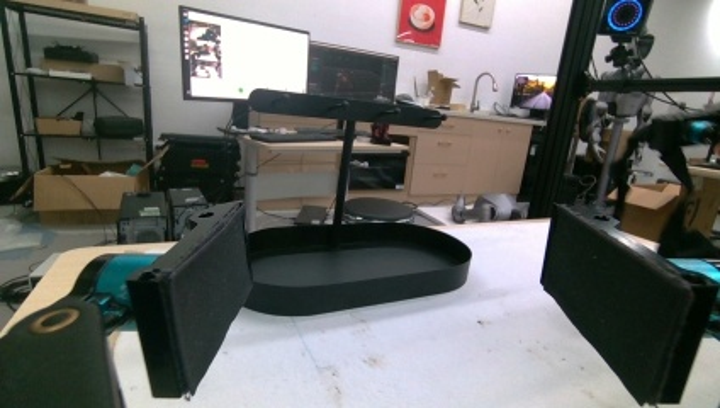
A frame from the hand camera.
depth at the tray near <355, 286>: 354 millimetres
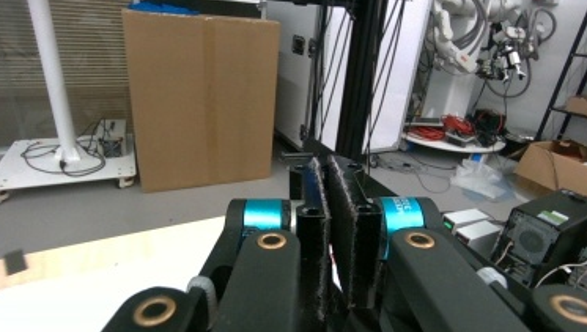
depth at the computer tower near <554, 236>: 1188 millimetres
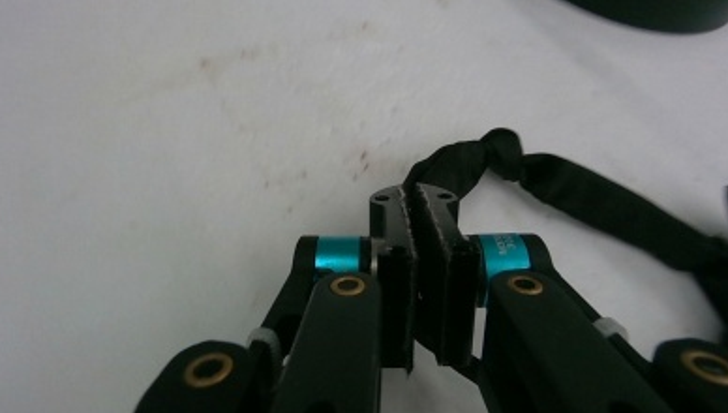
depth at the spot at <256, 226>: 120 millimetres
